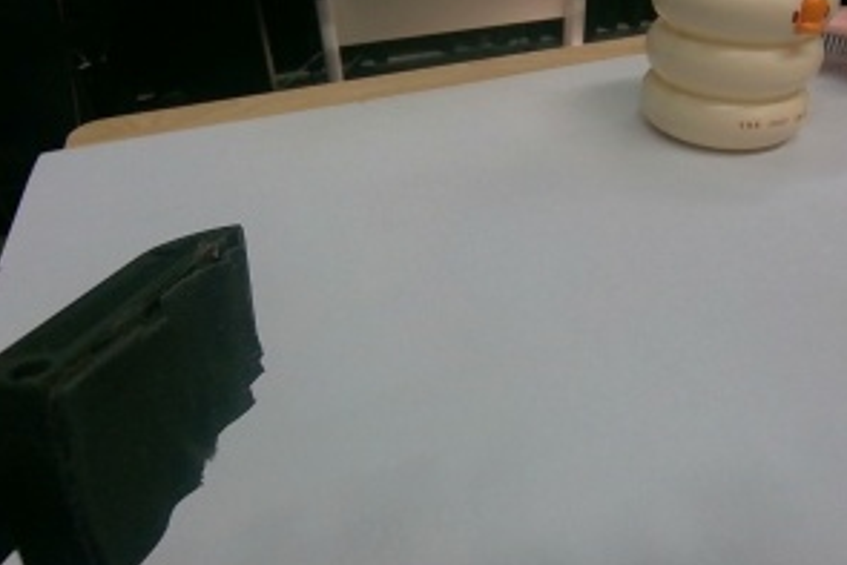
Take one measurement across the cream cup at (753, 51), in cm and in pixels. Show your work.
Real size: about 9.7 cm
Edges: (648, 42), (823, 57)
Apparent size = sqrt((823 - 648)^2 + (57 - 42)^2) = 176 px
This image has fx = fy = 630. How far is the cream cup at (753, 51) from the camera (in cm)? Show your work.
Depth = focal length * real size / apparent size = 630 * 9.7 / 176 = 34.7 cm
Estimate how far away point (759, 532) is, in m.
0.180
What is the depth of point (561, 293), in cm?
26.9
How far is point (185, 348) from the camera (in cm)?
7.3
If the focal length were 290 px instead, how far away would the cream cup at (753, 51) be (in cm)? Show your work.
Depth = focal length * real size / apparent size = 290 * 9.7 / 176 = 16.0 cm
